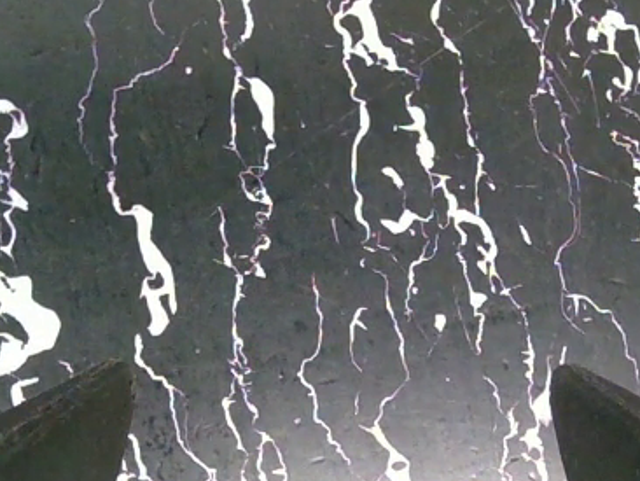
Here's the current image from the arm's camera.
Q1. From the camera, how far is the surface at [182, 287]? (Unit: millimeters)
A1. 281

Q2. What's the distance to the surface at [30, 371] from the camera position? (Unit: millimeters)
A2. 264

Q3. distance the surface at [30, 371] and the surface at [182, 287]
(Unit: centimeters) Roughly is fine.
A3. 7

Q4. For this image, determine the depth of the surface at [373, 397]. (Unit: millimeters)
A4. 294

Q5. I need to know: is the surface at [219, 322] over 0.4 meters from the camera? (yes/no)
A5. no

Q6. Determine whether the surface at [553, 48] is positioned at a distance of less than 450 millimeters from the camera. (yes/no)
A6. yes

